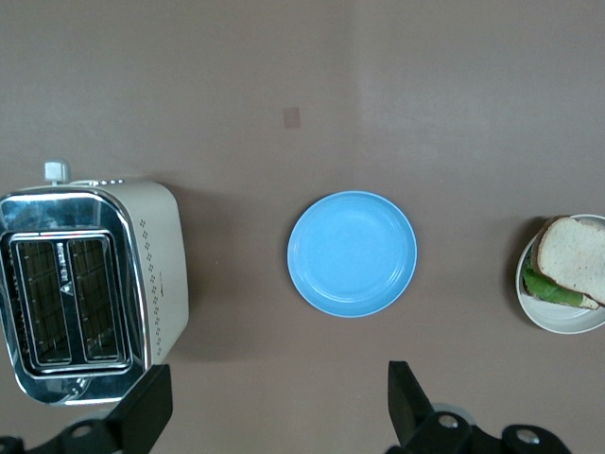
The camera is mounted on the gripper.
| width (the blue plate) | 198 millimetres |
